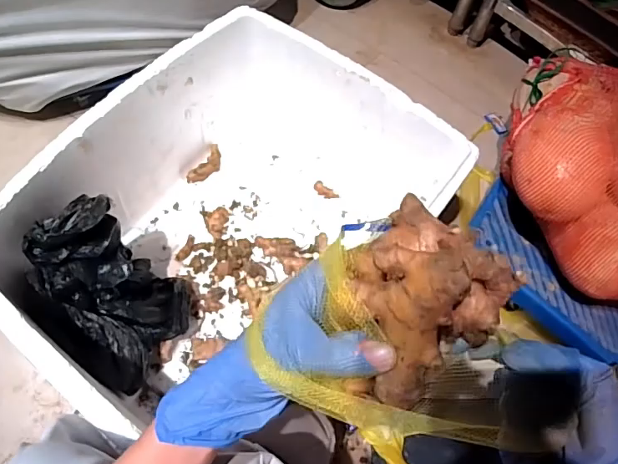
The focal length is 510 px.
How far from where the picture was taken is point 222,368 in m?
0.265

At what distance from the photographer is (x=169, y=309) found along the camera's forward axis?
730 mm

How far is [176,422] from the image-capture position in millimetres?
260

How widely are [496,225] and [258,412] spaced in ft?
2.075

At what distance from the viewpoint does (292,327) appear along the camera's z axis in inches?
9.59

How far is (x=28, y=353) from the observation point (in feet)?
1.610

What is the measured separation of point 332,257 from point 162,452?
0.142 metres

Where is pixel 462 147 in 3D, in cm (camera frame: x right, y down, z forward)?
(21.3, -12.4, 69.5)

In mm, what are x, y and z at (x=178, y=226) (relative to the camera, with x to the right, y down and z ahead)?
(-225, -13, 873)

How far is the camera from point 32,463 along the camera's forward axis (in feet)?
0.967

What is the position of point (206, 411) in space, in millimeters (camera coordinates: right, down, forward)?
(-56, 96, 264)

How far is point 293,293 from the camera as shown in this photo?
0.844 feet

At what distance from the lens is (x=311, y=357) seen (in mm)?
232

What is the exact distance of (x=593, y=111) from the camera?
0.642 metres
